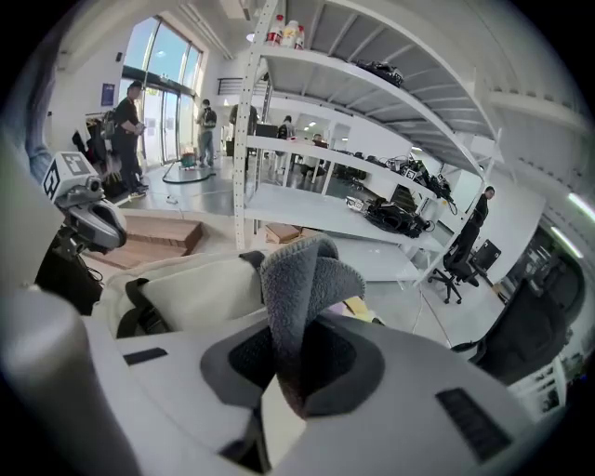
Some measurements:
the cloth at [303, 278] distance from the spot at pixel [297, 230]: 1.25 m.
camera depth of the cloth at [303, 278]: 0.08 m.
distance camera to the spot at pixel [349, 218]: 0.95 m.
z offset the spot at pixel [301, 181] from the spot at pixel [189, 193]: 1.64 m.
